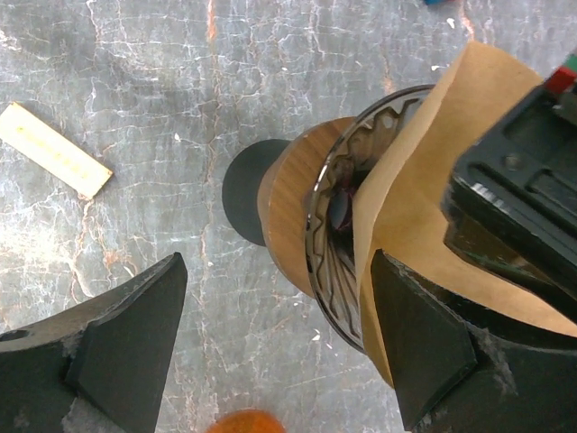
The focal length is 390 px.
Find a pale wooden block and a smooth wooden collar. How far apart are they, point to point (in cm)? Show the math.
Pale wooden block: at (50, 149), depth ≈ 26.3 cm
Smooth wooden collar: at (289, 216), depth ≈ 19.1 cm
Gap in the image plane ≈ 16.8 cm
Depth gap = 26.3 - 19.1 = 7.2 cm
Distance = √(gap in the image plane² + depth gap²) = √(16.8² + 7.2²) = 18.3 cm
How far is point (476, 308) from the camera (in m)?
0.09
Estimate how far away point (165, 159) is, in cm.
30.3
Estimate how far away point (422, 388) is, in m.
0.10
